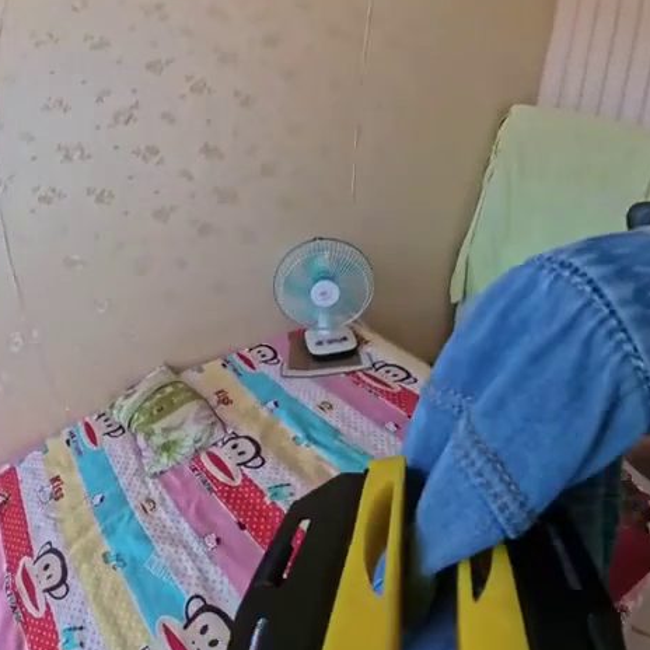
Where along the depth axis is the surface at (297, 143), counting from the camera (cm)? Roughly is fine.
Approx. 158 cm
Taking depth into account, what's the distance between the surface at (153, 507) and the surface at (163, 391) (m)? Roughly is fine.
Approx. 0.46 m
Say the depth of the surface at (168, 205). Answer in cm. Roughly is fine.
Approx. 140 cm
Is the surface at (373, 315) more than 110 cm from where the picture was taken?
Yes
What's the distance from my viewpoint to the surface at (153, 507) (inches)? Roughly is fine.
Approx. 40 in
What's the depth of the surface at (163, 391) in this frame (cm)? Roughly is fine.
Approx. 138 cm
